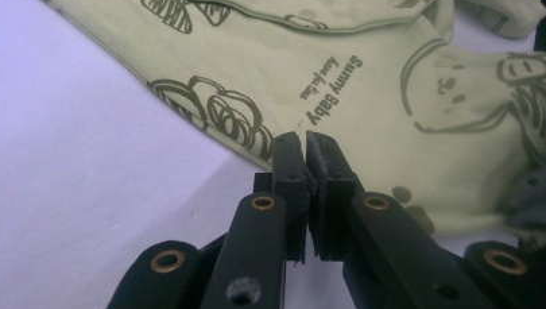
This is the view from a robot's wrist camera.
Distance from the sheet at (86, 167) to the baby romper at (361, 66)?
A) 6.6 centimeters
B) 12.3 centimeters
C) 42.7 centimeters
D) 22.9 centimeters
B)
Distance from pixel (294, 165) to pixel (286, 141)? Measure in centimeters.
1.8 centimeters
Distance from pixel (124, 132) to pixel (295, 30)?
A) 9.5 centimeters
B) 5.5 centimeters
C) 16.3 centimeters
A)
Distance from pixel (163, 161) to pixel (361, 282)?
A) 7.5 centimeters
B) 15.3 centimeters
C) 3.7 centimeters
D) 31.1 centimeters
A)
